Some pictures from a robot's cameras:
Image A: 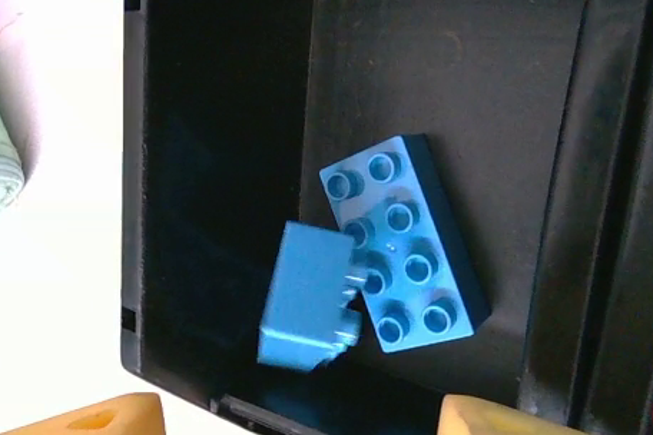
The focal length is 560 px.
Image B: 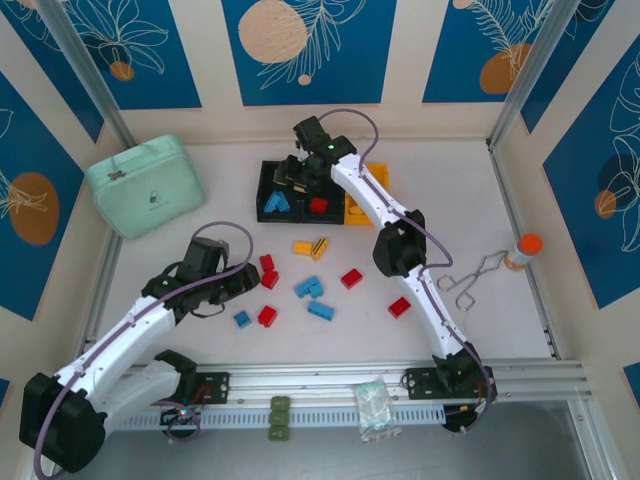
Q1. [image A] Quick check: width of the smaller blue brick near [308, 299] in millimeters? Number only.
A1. 26

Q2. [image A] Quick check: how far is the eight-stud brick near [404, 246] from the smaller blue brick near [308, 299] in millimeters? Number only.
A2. 34

